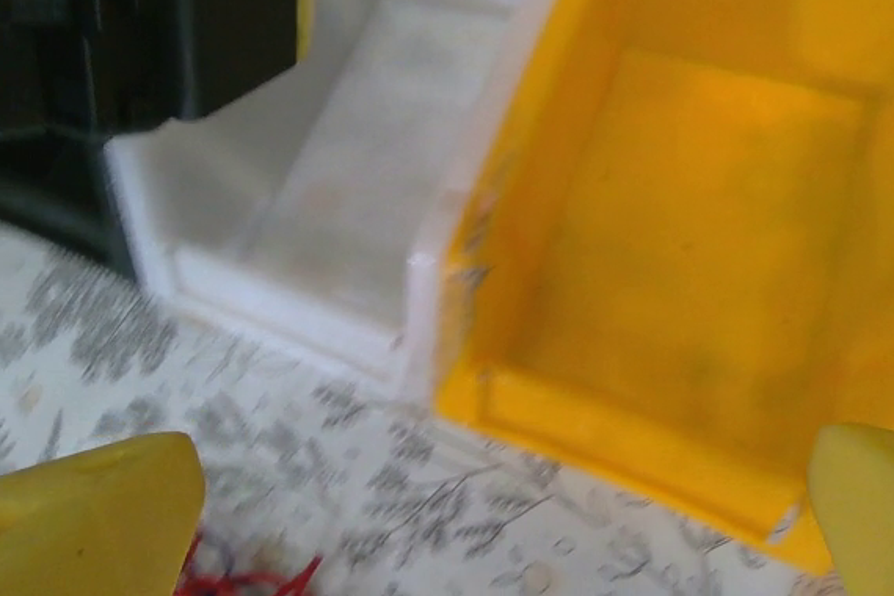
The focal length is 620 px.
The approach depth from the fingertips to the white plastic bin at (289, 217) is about 16.9 centimeters.
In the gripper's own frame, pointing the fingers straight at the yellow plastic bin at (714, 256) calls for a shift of 8.0 centimeters to the right and 3.5 centimeters down.
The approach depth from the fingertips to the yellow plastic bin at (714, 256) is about 12.9 centimeters.
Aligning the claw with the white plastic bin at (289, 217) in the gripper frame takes 8.8 centimeters to the left and 3.6 centimeters down.
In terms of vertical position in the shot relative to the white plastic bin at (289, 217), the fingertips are further down.
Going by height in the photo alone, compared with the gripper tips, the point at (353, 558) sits lower.
